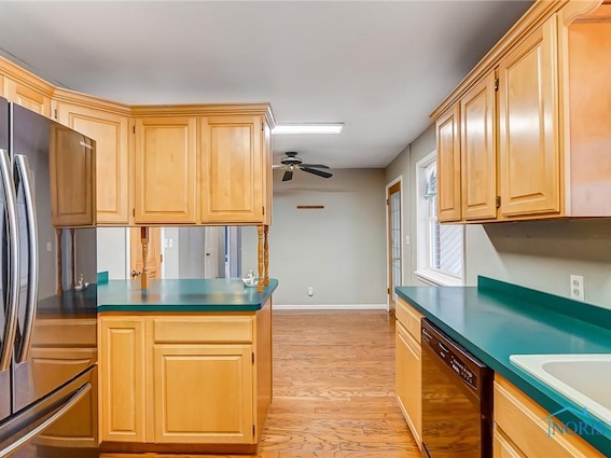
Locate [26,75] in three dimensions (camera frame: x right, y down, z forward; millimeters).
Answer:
(-1522, -836, 1906)

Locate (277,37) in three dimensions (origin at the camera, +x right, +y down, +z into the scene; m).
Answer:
(-0.15, -1.05, 1.86)

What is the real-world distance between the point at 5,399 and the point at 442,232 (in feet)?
11.6

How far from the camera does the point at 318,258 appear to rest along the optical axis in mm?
5781

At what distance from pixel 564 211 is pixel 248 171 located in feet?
5.64

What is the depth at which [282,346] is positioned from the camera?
3921mm

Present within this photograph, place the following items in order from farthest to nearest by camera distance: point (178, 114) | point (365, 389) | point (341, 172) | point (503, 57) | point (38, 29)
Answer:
point (341, 172) → point (365, 389) → point (178, 114) → point (38, 29) → point (503, 57)

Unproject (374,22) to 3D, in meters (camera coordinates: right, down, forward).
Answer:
(0.35, -1.05, 1.71)

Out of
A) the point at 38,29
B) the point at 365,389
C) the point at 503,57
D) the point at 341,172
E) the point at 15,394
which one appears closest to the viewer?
the point at 15,394

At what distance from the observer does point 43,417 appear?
4.25ft

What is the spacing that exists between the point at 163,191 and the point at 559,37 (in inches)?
87.5

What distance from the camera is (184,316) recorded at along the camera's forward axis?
201 centimetres

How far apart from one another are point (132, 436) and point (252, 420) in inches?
28.4

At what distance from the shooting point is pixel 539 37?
1.31 metres

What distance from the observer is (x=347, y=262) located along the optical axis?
18.9ft

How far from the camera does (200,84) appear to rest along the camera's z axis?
8.17 feet

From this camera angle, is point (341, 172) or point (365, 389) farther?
point (341, 172)

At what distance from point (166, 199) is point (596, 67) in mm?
2306

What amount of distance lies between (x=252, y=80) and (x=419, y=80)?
1189 mm

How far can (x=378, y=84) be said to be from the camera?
2.46 m

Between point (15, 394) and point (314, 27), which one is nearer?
point (15, 394)

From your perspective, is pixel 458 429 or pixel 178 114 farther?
pixel 178 114

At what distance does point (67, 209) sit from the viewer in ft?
4.61
